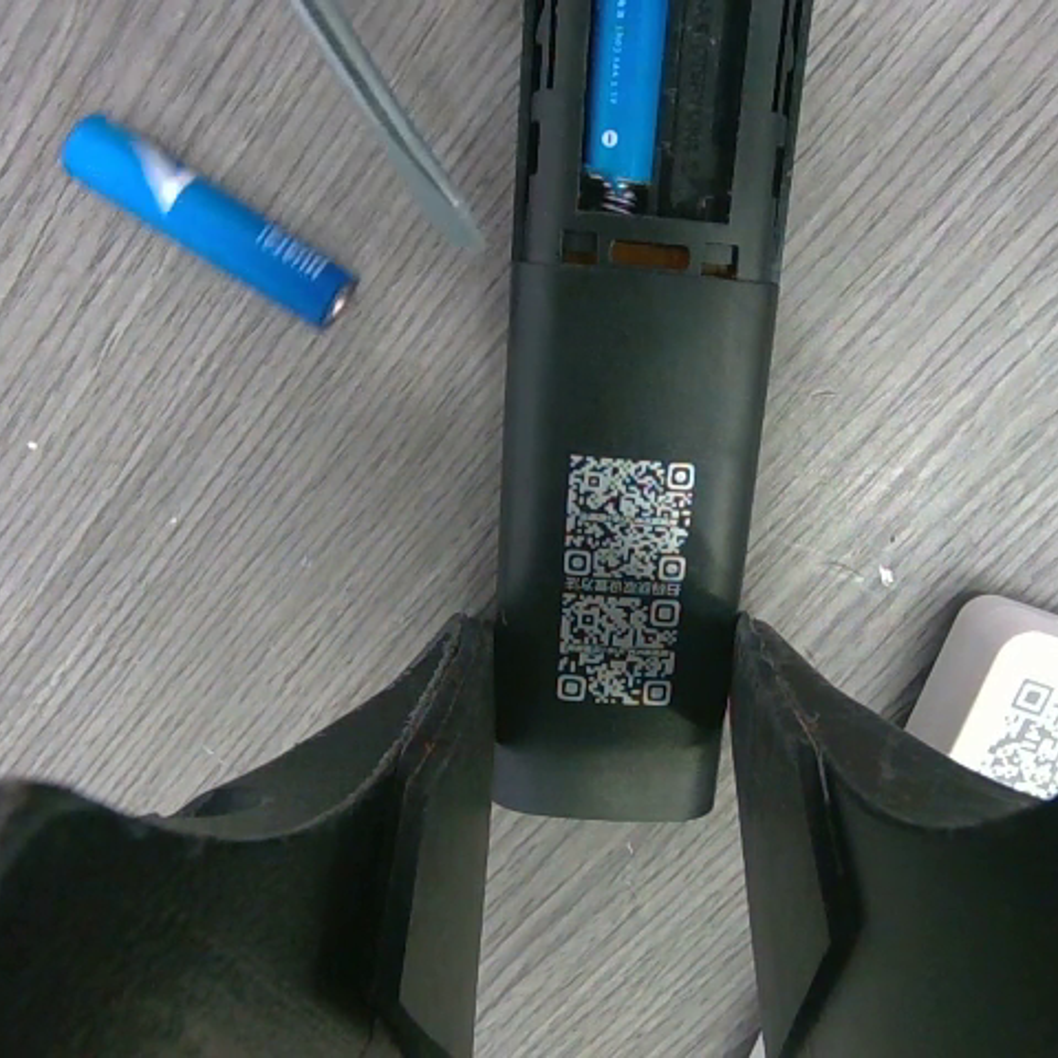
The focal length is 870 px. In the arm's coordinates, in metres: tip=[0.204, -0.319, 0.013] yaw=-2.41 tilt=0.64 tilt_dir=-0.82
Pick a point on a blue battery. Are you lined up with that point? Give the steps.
Blue battery: pixel (122, 166)
Going straight down, the gripper lands at: (617, 639)
Error right in the picture ~ -0.073 m
Error up in the picture ~ 0.076 m
Picture right, in the arm's axes = (cos(yaw), sin(yaw)) = (cos(-2.41), sin(-2.41)) = (-0.744, -0.668)
Picture up, in the arm's axes = (-sin(yaw), cos(yaw)) = (0.668, -0.744)
Move = error right * picture right + error up * picture up = -0.073 * (-0.744, -0.668) + 0.076 * (0.668, -0.744) = (0.105, -0.008) m
New position = tip + move = (0.204, -0.319) + (0.105, -0.008) = (0.309, -0.327) m
Distance to move = sqrt(0.105**2 + (-0.008)**2) = 0.105 m
Lined up (within 0.02 m)? 0.105 >= 0.02, so no
